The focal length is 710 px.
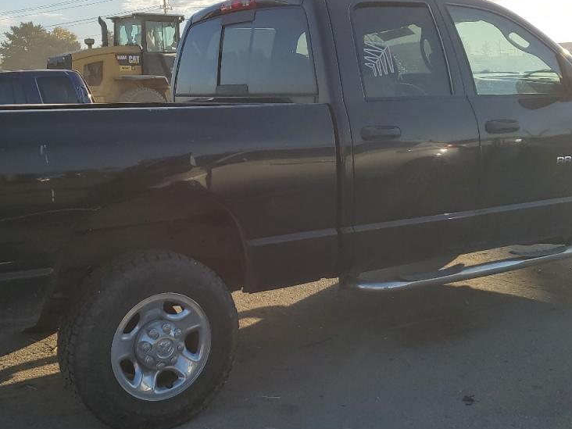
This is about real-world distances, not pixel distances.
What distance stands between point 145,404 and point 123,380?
0.56 ft

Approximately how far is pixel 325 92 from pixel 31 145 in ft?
5.25

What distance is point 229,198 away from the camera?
3.47m

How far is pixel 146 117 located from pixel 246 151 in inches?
20.5

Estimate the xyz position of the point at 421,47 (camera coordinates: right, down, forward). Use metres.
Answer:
(0.82, -1.01, 4.33)

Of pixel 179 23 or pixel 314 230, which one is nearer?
pixel 314 230

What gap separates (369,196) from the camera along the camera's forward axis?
153 inches

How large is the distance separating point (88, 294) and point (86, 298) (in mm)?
24

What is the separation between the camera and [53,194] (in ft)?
9.96

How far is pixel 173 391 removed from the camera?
345 centimetres

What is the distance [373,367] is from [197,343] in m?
1.21

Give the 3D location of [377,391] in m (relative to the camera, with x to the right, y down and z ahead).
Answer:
(0.49, 0.97, 3.88)

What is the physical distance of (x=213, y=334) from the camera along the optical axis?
11.6 ft

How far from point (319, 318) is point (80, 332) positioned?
2.31 m

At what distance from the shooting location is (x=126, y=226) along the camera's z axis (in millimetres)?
3383

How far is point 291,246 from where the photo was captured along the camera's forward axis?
3.72 metres

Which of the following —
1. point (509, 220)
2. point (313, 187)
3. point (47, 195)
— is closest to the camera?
point (47, 195)

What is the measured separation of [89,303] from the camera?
322 centimetres

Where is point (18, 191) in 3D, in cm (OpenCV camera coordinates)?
(-113, -10, 297)

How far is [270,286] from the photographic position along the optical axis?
150 inches

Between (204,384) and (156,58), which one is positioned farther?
(156,58)

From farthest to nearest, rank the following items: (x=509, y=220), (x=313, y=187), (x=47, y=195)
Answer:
(x=509, y=220) > (x=313, y=187) > (x=47, y=195)

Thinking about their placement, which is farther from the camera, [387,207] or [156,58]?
[156,58]
